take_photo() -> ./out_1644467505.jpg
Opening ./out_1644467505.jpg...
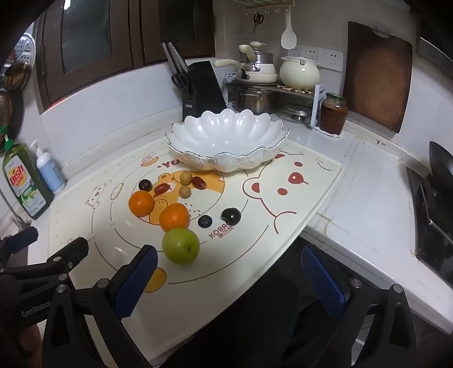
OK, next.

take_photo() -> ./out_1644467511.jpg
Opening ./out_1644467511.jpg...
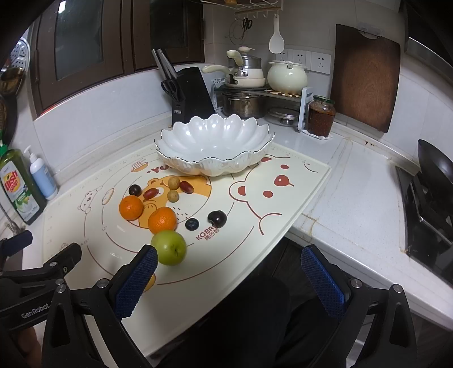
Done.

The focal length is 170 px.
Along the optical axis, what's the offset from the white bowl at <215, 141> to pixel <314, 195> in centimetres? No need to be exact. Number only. -17
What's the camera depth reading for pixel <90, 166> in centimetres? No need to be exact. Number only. 45
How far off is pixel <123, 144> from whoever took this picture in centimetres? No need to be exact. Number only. 53
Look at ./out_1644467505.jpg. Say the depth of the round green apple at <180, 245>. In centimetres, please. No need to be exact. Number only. 20
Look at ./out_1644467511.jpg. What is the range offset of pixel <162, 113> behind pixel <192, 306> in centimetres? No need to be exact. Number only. 43
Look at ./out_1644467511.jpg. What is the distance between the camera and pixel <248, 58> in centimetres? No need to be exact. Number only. 53
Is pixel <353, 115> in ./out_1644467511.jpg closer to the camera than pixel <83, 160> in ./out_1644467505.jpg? no
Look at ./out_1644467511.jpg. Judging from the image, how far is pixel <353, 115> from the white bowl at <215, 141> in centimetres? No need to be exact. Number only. 55
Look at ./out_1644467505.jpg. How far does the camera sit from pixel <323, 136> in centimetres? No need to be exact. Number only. 52
